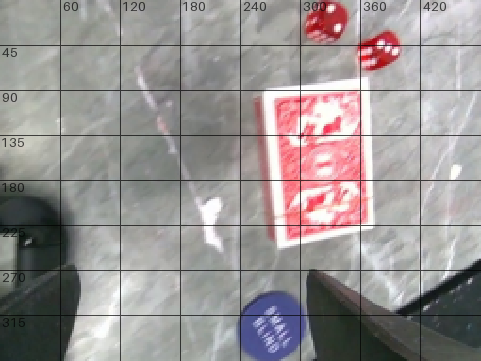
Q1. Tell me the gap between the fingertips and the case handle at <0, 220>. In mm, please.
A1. about 106 mm

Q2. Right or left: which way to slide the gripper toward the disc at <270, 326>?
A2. right

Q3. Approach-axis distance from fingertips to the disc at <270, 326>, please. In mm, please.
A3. about 47 mm

